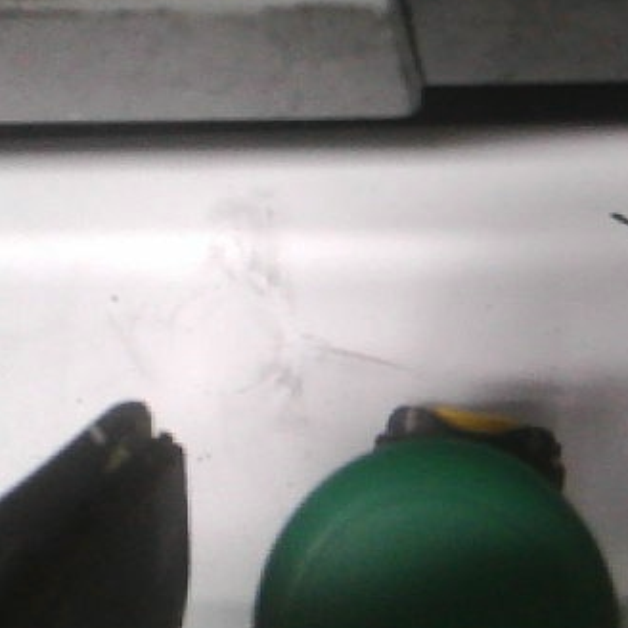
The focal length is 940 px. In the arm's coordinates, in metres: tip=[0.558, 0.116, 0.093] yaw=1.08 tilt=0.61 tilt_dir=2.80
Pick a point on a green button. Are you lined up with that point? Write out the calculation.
Green button: at (437, 584)
Spot straight below the gripper: (445, 464)
Offset right in the image ≈ 0.001 m
Offset up in the image ≈ -0.012 m
Image right, in the arm's axes = (cos(yaw), sin(yaw)) = (cos(1.08), sin(1.08)) = (0.471, 0.882)
Image up, in the arm's axes = (-sin(yaw), cos(yaw)) = (-0.882, 0.471)
Move = offset right × image right + offset up × image up = 0.001 × (0.471, 0.882) + (-0.012) × (-0.882, 0.471) = (0.011, -0.005) m
New position = tip + move = (0.558, 0.116) + (0.011, -0.005) = (0.569, 0.111) m
Length of the move = √(0.011² + (-0.005)²) = 0.012 m
Lined up (within 0.02 m)? 0.012 < 0.02, so yes
